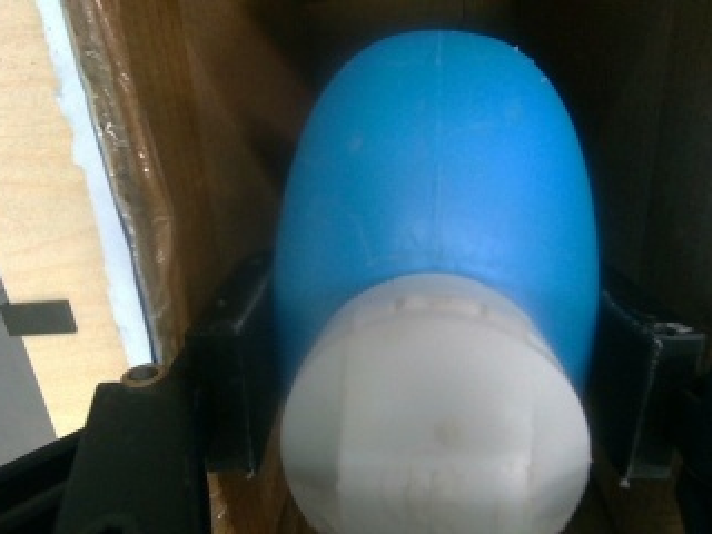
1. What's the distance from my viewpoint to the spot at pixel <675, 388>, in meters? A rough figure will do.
0.07 meters.
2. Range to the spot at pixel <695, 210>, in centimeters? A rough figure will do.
9 centimeters.
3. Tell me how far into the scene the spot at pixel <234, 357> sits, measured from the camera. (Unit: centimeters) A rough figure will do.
7 centimeters.
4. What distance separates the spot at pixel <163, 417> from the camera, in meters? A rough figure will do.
0.06 meters.
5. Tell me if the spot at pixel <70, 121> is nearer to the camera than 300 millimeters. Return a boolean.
True
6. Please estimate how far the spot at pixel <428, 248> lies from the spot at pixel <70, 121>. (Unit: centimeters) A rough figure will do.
24 centimeters.
